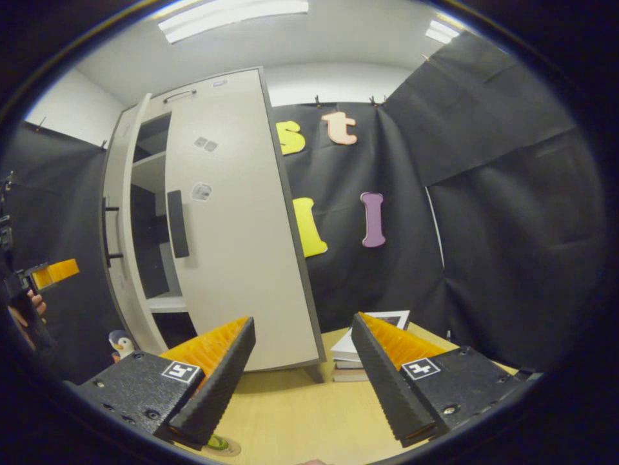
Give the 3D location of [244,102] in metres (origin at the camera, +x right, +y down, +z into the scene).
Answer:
(-0.161, -0.384, 0.418)

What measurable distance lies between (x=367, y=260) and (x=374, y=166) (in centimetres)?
54.4

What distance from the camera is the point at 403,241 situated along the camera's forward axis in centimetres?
97.6

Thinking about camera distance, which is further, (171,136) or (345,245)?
(345,245)

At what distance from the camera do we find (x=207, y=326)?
0.348 m

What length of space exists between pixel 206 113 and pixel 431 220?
42.39 inches

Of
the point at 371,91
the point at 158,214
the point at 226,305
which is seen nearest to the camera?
the point at 226,305

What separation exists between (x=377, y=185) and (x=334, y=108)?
0.639m

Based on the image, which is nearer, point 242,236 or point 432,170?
point 242,236

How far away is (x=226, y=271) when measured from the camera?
1.211 ft

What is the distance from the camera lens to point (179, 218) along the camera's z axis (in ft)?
1.027

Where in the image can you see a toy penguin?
(122, 343)

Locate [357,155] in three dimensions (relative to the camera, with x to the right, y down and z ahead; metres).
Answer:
(0.257, -0.457, 1.007)

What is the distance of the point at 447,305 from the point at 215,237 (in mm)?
1180

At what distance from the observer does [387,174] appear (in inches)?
39.45

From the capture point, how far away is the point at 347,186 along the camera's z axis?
0.975 meters

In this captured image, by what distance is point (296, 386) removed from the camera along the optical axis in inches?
17.53

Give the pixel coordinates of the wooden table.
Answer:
(296, 420)

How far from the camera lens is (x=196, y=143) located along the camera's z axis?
1.243ft
